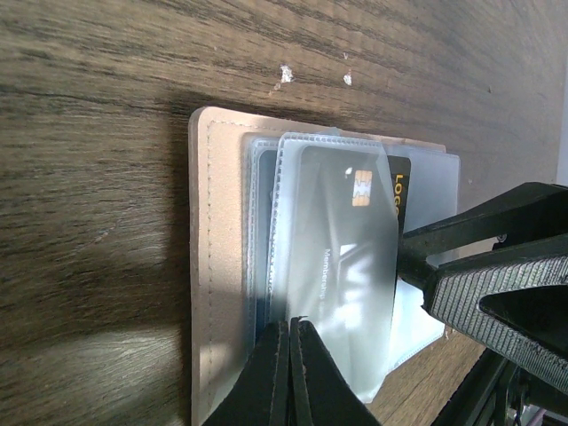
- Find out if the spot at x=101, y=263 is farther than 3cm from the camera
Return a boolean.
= True
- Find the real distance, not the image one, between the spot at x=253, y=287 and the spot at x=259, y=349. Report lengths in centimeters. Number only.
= 1.8
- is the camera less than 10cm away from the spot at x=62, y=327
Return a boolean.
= True
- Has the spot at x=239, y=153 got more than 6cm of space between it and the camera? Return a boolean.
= True
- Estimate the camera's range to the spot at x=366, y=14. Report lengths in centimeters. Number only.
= 13.2
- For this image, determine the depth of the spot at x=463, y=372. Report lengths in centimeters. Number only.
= 27.1
